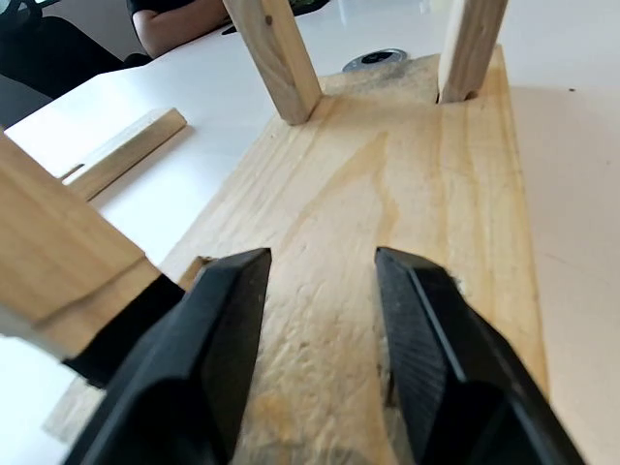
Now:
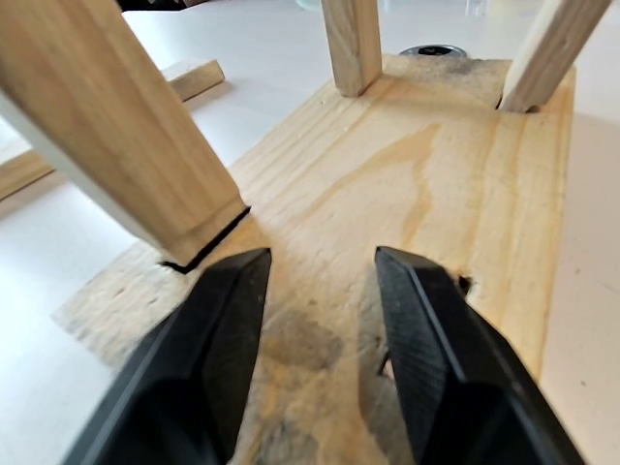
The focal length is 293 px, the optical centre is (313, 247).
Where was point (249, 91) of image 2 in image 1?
[210, 132]
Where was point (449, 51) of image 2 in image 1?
[389, 55]
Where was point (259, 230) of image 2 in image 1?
hidden
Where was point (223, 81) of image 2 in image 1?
[185, 126]
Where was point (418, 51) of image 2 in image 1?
[362, 61]
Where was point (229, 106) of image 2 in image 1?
[192, 150]
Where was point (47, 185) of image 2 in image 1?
hidden
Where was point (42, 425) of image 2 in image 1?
out of view
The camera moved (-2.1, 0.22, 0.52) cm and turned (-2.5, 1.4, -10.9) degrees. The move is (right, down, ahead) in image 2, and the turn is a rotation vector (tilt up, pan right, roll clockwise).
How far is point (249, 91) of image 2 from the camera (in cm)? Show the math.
Match in image 1: (210, 132)
Lens distortion: small
Corrected for the turn = (210, 132) rotated by (2.5, -1.4, 10.9) degrees = (225, 97)
Parallax in x = 225 - 249 = -24 px
Pixels from centre = 225 - 313 = -88 px
Depth = (focal length × move right - pixels from centre × move ahead) / parallax = (293 × (-2.1) - (-88) × 0.52) / (-24) = (-615.3 - (-45.76)) / (-24) = -569.54 / (-24) = 23.7 cm
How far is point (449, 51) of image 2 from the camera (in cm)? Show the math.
Match in image 1: (389, 55)
Lens distortion: small
Corrected for the turn = (389, 55) rotated by (2.5, -1.4, 10.9) degrees = (420, 56)
Parallax in x = 420 - 449 = -29 px
Pixels from centre = 420 - 313 = 107 px
Depth = (focal length × move right - pixels from centre × move ahead) / parallax = (293 × (-2.1) - 107 × 0.52) / (-29) = (-615.3 - 55.64) / (-29) = -670.94 / (-29) = 23.1 cm
